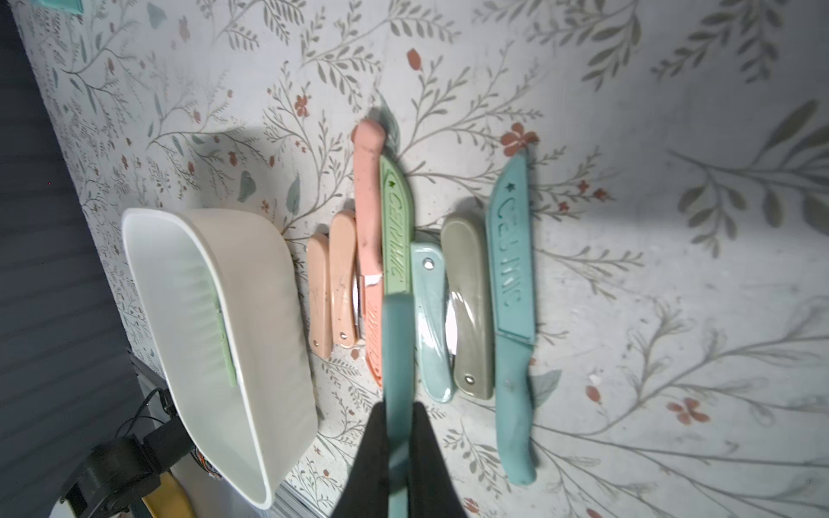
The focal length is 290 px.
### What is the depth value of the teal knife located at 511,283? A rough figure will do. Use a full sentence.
In camera coordinates, the teal knife located at 511,283 has a depth of 14 centimetres.

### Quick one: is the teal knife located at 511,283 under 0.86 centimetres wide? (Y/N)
N

